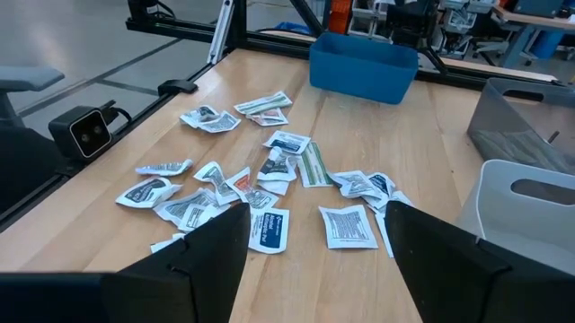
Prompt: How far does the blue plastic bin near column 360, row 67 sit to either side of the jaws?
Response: 108 millimeters to the right

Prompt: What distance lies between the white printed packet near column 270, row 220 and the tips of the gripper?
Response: approx. 183 millimeters

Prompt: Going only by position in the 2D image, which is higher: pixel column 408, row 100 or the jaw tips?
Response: pixel column 408, row 100

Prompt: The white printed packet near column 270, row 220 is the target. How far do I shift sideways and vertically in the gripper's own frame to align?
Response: 29 millimeters to the left and 98 millimeters down

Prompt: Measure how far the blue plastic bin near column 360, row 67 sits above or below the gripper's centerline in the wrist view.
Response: 33 millimeters up

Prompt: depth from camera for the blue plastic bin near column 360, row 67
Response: approx. 484 millimeters

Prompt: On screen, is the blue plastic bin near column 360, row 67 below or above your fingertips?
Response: above

